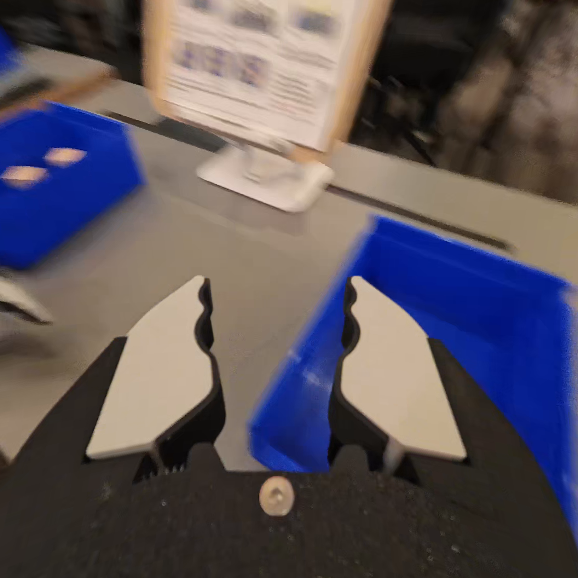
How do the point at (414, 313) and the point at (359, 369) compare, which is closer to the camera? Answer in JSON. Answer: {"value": "point at (359, 369)"}
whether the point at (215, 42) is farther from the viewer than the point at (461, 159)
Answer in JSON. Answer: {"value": false}
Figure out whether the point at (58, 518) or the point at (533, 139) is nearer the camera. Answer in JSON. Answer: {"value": "point at (58, 518)"}
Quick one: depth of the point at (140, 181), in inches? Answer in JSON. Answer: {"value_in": 21.8}
